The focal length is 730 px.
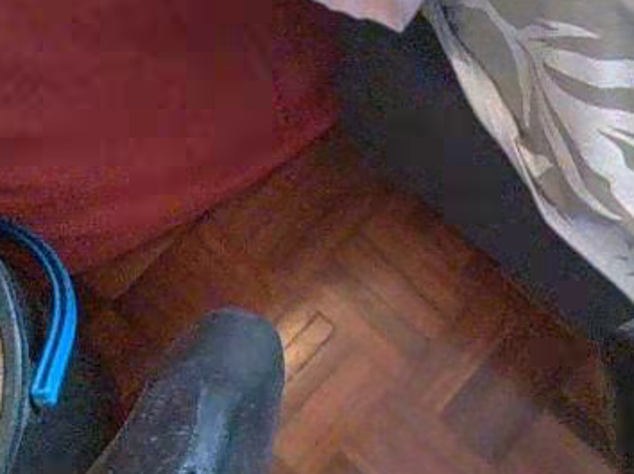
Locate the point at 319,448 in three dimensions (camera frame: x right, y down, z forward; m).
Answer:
(0.001, 0.193, 0.651)

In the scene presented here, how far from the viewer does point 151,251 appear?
2.318 ft

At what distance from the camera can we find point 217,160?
2.026ft

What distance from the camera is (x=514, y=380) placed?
66.4cm

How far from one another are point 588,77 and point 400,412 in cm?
38.2

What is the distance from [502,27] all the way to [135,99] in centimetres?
25.2

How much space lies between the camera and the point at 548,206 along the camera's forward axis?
0.48 m

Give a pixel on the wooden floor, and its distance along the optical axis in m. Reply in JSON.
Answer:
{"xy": [405, 433], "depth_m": 0.653}

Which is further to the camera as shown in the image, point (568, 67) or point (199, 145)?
point (199, 145)

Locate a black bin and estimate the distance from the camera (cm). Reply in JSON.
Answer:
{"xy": [8, 362], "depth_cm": 39.4}

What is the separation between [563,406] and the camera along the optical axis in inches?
25.82

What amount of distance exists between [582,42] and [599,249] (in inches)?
6.24

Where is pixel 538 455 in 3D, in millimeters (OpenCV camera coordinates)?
(204, 203, 644)

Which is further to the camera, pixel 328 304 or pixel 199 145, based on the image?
pixel 328 304

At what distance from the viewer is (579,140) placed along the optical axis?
15.86 inches

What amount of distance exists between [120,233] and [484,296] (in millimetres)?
334

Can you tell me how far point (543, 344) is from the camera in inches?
26.48

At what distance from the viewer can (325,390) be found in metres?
0.67

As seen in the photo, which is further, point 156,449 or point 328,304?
point 328,304
